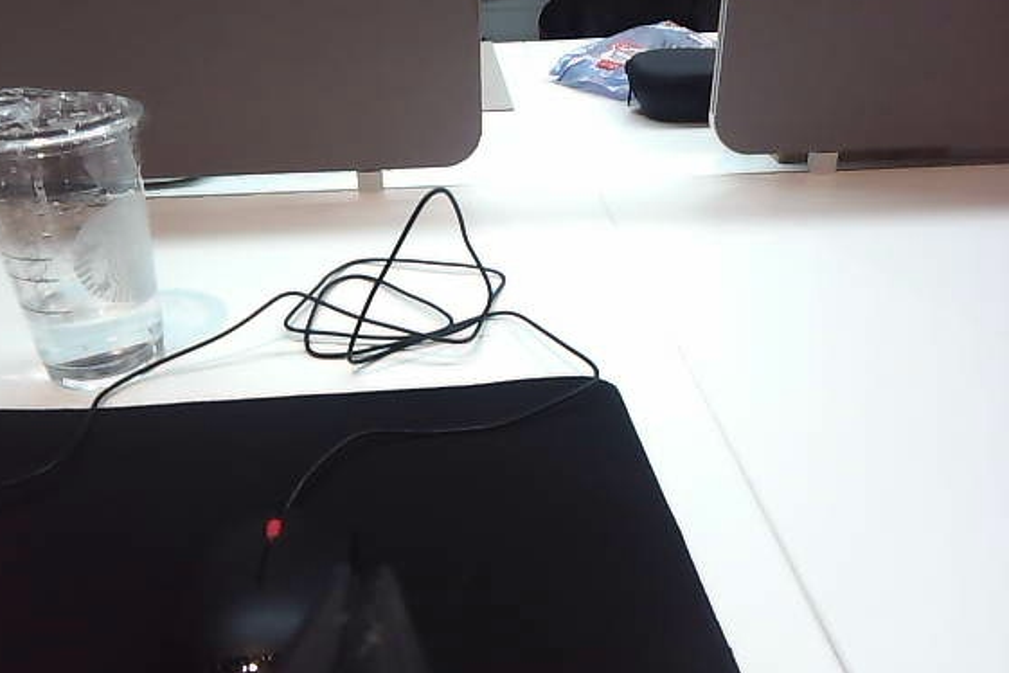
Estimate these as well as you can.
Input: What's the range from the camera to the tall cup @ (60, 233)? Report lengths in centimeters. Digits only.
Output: 41.4
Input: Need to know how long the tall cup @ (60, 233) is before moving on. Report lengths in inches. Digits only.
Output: 6.3
